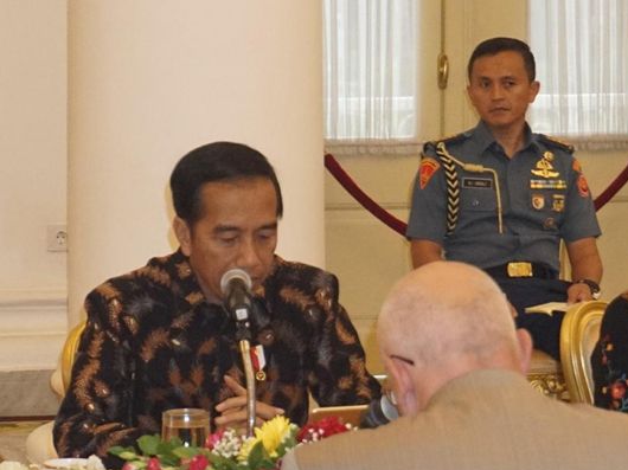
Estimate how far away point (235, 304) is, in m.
4.057
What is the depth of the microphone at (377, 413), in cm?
380.2
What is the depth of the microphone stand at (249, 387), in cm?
381.0
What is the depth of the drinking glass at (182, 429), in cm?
359.2
